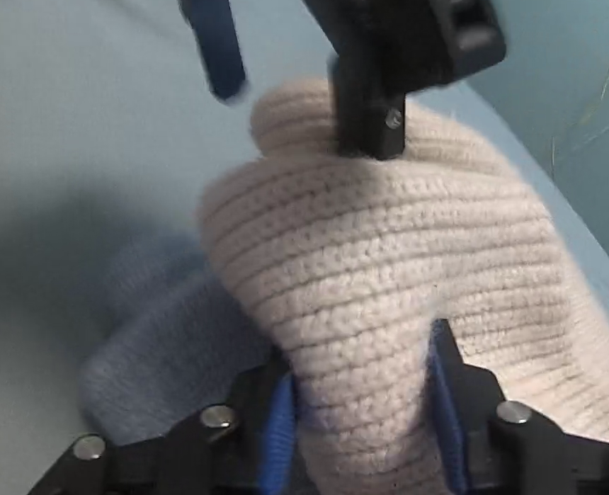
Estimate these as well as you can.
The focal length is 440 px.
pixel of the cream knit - [397, 292]
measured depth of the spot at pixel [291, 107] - 5 in
